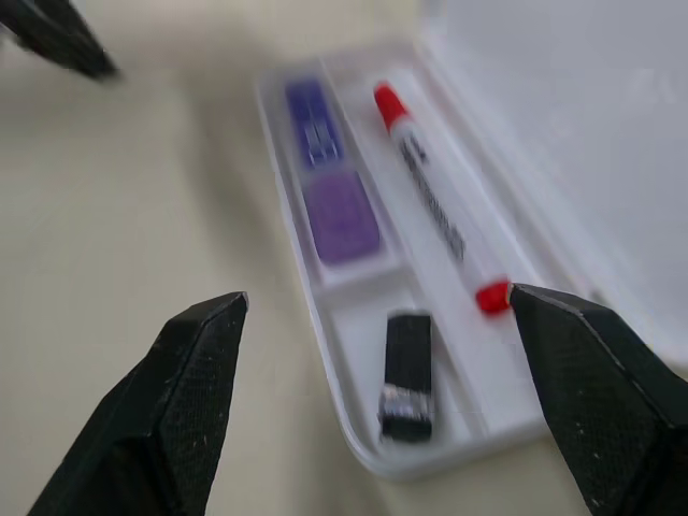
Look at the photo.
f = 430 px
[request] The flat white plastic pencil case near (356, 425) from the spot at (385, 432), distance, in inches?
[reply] 0.5
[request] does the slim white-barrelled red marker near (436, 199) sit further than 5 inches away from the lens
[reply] Yes
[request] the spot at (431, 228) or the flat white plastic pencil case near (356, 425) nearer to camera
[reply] flat white plastic pencil case near (356, 425)
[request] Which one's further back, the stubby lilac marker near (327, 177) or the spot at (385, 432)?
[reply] stubby lilac marker near (327, 177)
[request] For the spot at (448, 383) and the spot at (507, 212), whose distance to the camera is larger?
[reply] spot at (507, 212)
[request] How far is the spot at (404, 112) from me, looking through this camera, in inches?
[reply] 8.5
